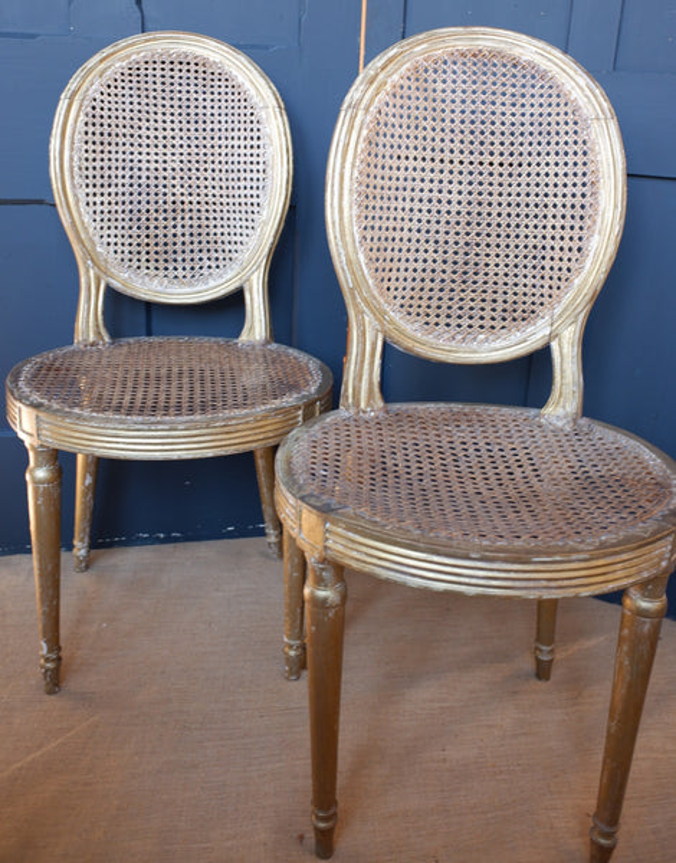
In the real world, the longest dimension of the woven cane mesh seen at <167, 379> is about 0.43 m.
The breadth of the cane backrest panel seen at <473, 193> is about 0.39 m.
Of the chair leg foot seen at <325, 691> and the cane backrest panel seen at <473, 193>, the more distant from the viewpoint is the cane backrest panel.
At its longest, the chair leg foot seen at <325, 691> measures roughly 0.34 m.
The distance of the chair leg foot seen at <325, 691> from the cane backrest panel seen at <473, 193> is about 0.69 m.
